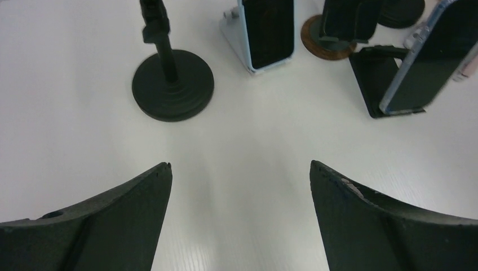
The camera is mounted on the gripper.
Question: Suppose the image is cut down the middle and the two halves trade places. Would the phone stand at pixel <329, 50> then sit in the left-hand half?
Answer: Yes

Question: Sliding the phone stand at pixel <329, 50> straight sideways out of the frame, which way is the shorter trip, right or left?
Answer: Right

